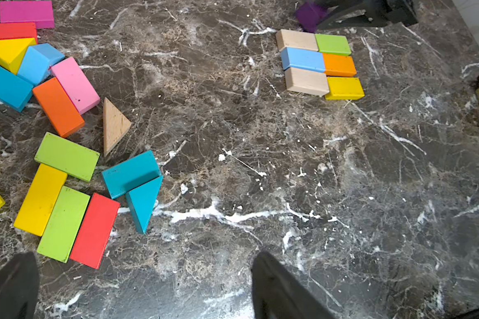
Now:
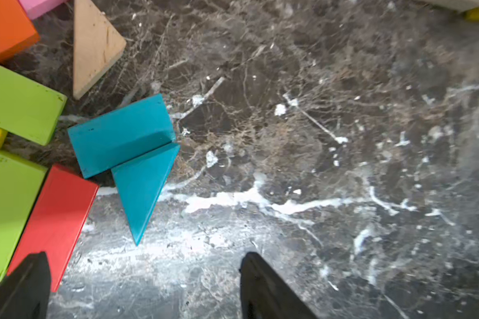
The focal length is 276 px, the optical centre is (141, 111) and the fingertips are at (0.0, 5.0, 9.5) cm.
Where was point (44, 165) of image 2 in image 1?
[88, 194]
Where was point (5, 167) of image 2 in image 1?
[69, 194]
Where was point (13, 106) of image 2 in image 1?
[73, 160]
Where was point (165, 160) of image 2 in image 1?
[156, 184]
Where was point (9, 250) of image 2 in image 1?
[70, 244]
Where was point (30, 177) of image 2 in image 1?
[82, 199]
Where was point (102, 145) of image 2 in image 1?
[121, 180]
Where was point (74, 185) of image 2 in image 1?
[106, 203]
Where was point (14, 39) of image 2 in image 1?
[72, 125]
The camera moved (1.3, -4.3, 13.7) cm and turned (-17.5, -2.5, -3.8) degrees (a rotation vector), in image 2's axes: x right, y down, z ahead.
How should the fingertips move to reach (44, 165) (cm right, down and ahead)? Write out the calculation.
In image 1: (88, 194)
Lens distortion: small, but non-square pixels can throw off triangulation
Depth ≈ 16.9 cm
Right of the camera ≈ -6.0 cm
Down from the camera ≈ 3.1 cm
From the fingertips = (right, down, depth) - fingertips = (-6.0, 3.1, 16.9) - (0.0, 5.0, 9.5) = (-6.0, -1.9, 7.4) cm
Between the fingers? no
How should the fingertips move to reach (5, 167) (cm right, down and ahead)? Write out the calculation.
In image 1: (69, 194)
Lens distortion: small
With the camera's turn undone = (69, 194) rotated by (17.5, 2.5, 3.8) degrees = (82, 103)
Parallax in x = 82 - 5 = 77 px
Pixels from centre = 82 - 141 = -59 px
Depth = (focal length * move right - pixels from centre * move ahead) / parallax = (276 * 1.3 - (-59) * 13.7) / 77 = (358.8 - (-808.3)) / 77 = 1167.1 / 77 = 15.2 cm
Right of the camera ≈ -7.5 cm
Down from the camera ≈ 2.9 cm
From the fingertips = (right, down, depth) - fingertips = (-7.5, 2.9, 15.2) - (0.0, 5.0, 9.5) = (-7.5, -2.1, 5.7) cm
Between the fingers? no
